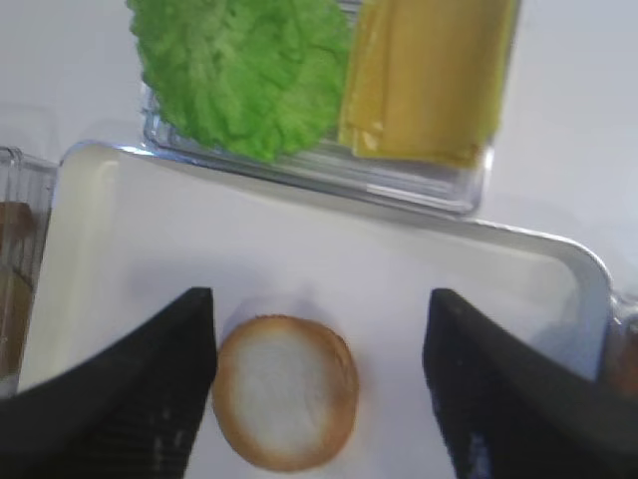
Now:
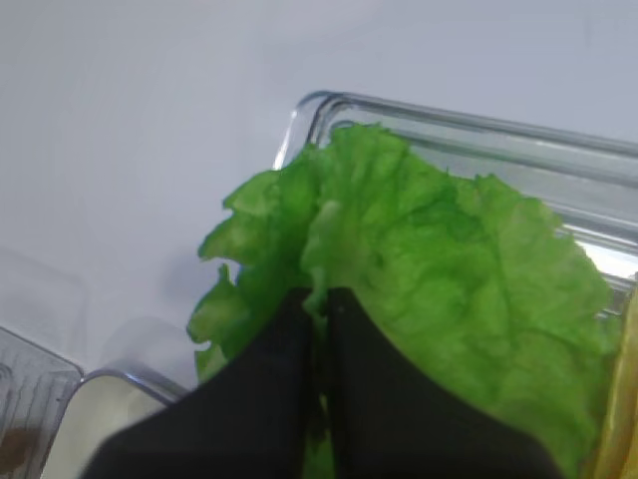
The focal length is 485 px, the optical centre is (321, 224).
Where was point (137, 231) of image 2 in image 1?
[86, 65]
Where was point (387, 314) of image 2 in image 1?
[245, 49]
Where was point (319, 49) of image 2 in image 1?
out of view
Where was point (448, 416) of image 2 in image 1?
on the gripper
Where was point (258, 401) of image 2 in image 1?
on the gripper
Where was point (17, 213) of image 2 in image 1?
out of view
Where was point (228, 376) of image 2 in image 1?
on the gripper
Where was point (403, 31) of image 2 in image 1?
out of view
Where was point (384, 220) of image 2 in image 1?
out of view
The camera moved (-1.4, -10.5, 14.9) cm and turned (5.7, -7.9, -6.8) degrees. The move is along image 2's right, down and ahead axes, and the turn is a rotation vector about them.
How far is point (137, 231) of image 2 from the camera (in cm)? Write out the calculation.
In image 1: (86, 65)
Lens distortion: small
Corrected for the turn = (86, 65) rotated by (-5.7, 7.9, 6.8) degrees = (185, 103)
Disparity in y = 103 - 231 = -128 px
Pixels from centre = 103 - 224 = -121 px
Depth = (focal length * move down - pixels from centre * move ahead) / disparity = (485 * (-10.5) - (-121) * 14.9) / (-128) = (-5092.5 - (-1802.9)) / (-128) = -3289.6 / (-128) = 25.7 cm
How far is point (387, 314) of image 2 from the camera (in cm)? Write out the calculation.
In image 1: (245, 49)
Lens distortion: small
Corrected for the turn = (245, 49) rotated by (-5.7, 7.9, 6.8) degrees = (331, 100)
Disparity in y = 100 - 314 = -214 px
Pixels from centre = 100 - 224 = -124 px
Depth = (focal length * move down - pixels from centre * move ahead) / disparity = (485 * (-10.5) - (-124) * 14.9) / (-214) = (-5092.5 - (-1847.6)) / (-214) = -3244.9 / (-214) = 15.2 cm
